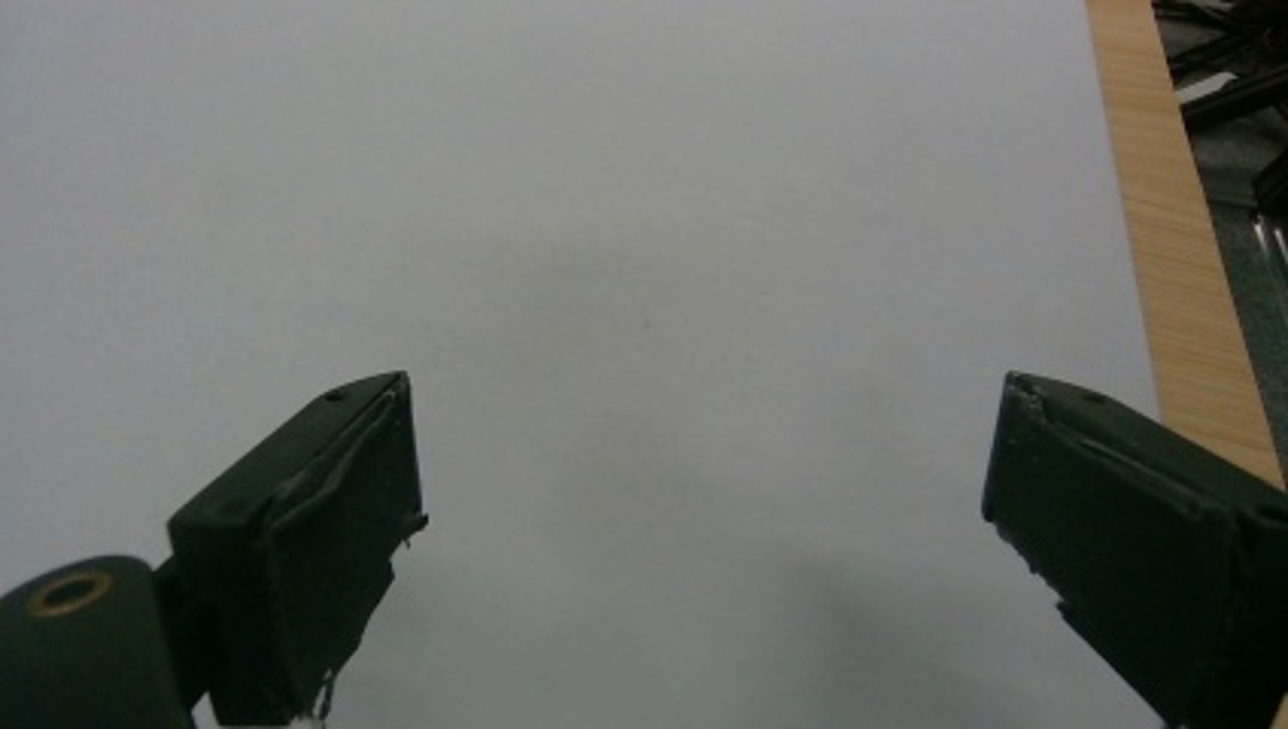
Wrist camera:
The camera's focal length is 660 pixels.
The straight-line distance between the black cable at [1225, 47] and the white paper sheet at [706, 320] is 144 centimetres.
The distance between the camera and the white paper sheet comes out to 16 centimetres.
